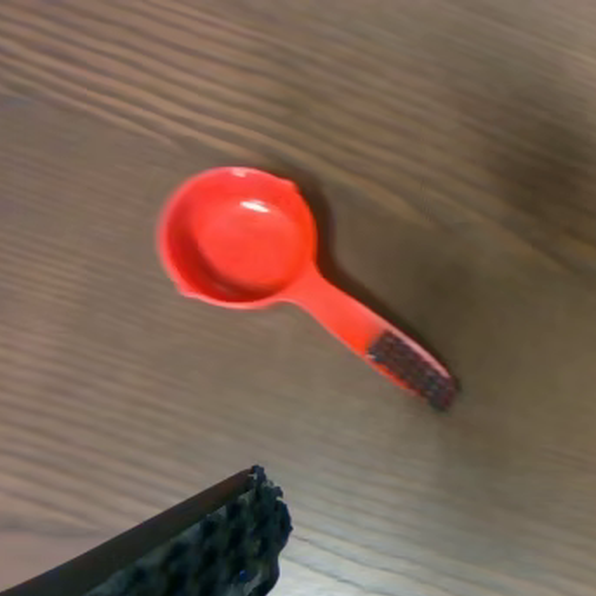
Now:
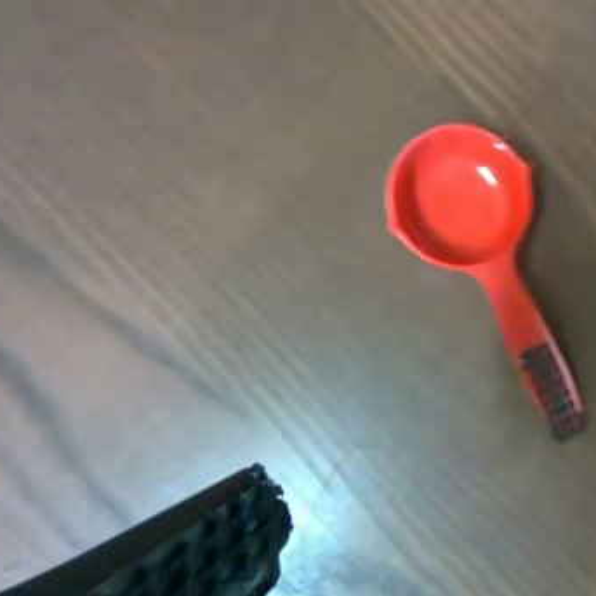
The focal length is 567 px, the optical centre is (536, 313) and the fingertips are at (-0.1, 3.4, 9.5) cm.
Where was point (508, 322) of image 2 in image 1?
[342, 326]
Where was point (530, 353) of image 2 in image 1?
[377, 346]
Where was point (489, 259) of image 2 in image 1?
[297, 279]
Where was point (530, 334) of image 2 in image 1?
[368, 328]
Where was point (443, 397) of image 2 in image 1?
[317, 425]
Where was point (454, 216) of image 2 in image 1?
[246, 257]
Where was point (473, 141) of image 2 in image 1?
[229, 183]
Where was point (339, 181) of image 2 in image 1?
[119, 276]
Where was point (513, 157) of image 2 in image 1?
[274, 180]
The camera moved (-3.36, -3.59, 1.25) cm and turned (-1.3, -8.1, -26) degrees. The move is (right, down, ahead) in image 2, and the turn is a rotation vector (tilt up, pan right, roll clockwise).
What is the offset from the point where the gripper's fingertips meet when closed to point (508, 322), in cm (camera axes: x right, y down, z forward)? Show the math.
Same point in image 1: (342, 326)
Lens distortion: small
With the camera's turn undone = (342, 326) rotated by (1.3, 8.1, 26) degrees = (441, 247)
Parallax in y = 247 − 322 = -75 px
Pixels from centre = 247 − 313 = -66 px
Depth = (focal length × move down − pixels from centre × move ahead) / parallax = (567 × (-3.59) − (-66) × 1.25) / (-75) = (-2035.53 − (-82.5)) / (-75) = -1953.03 / (-75) = 26.0 cm
Right of the camera = (x − centre x) × depth / focal length = (508 − 536) × 26.0 / 567 = -1.3 cm
Down from the camera = (y − centre y) × depth / focal length = (322 − 313) × 26.0 / 567 = 0.4 cm
From the fingertips = (right, down, depth) − fingertips = (-1.3, 0.4, 26.0) − (-0.1, 3.4, 9.5) = (-1.2, -3.0, 16.5) cm
Between the fingers? no
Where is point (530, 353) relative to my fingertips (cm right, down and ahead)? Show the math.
Same point in image 1: (377, 346)
Lens distortion: small
With the camera's turn undone = (377, 346) rotated by (1.3, 8.1, 26) degrees = (462, 279)
Parallax in y = 279 − 353 = -74 px
Pixels from centre = 279 − 313 = -34 px
Depth = (focal length × move down − pixels from centre × move ahead) / parallax = (567 × (-3.59) − (-34) × 1.25) / (-74) = (-2035.53 − (-42.5)) / (-74) = -1993.03 / (-74) = 26.9 cm
Right of the camera = (x − centre x) × depth / focal length = (530 − 536) × 26.9 / 567 = -0.3 cm
Down from the camera = (y − centre y) × depth / focal length = (353 − 313) × 26.9 / 567 = 1.9 cm
From the fingertips = (right, down, depth) − fingertips = (-0.3, 1.9, 26.9) − (-0.1, 3.4, 9.5) = (-0.2, -1.5, 17.4) cm
Between the fingers? no
